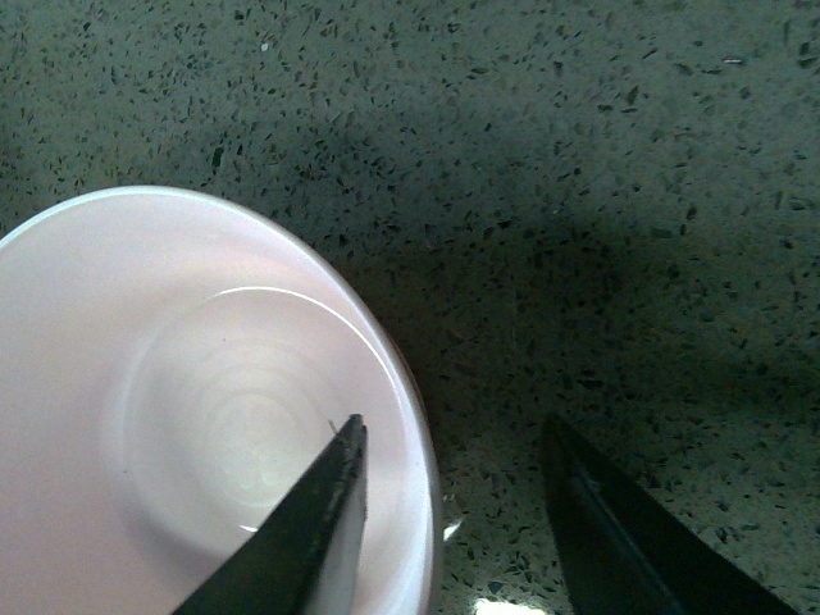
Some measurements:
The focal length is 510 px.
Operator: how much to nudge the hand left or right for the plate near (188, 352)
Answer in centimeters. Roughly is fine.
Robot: Left: 7 centimeters.
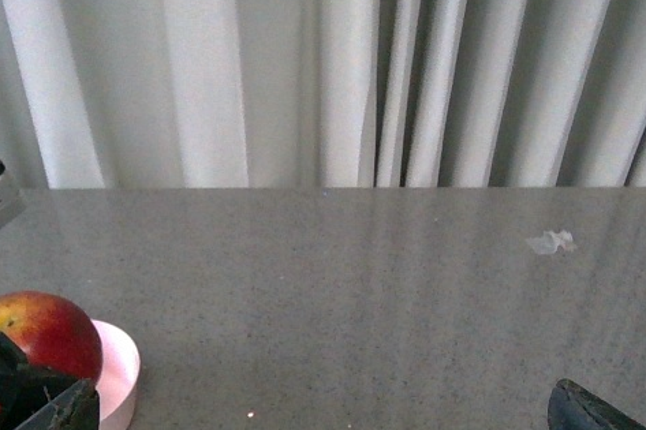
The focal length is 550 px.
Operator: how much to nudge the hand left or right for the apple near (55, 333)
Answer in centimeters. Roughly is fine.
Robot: Left: 14 centimeters.
